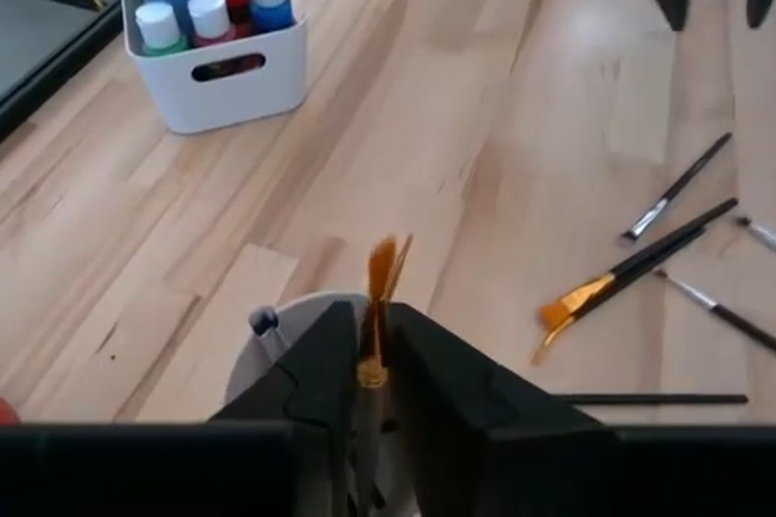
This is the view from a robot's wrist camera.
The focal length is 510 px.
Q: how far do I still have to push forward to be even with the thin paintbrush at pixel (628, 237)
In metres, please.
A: ~0.235 metres
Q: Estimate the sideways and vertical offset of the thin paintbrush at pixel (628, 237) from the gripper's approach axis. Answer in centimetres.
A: 20.0 centimetres right / 6.2 centimetres down
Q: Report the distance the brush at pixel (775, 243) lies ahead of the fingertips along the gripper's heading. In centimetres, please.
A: ~22.5 centimetres
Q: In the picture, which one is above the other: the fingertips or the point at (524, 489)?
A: The fingertips
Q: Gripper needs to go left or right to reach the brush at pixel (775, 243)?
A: Right
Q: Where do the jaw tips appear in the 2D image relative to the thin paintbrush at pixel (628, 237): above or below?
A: Below
